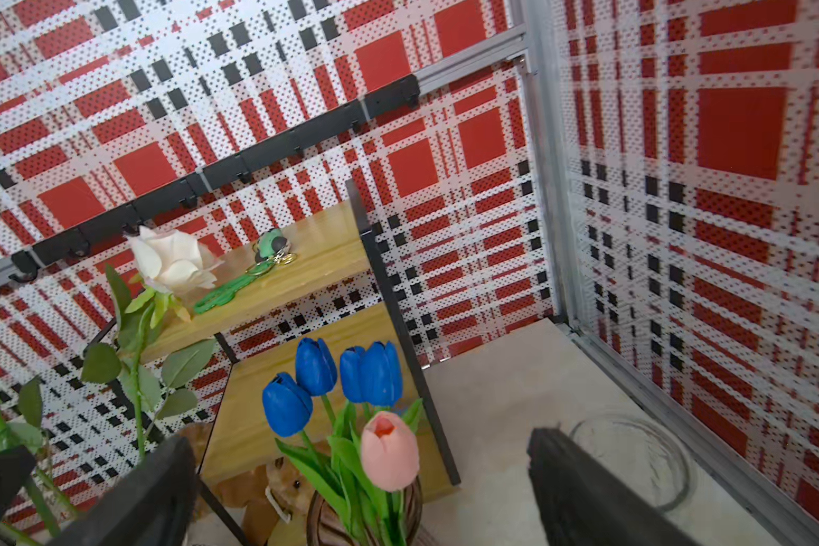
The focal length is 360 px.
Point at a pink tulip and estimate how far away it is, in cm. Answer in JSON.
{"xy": [390, 455], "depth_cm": 19.7}
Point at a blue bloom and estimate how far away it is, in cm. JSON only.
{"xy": [288, 406], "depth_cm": 26.9}
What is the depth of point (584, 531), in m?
0.08
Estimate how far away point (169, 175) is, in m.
0.51
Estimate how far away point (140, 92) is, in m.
0.47
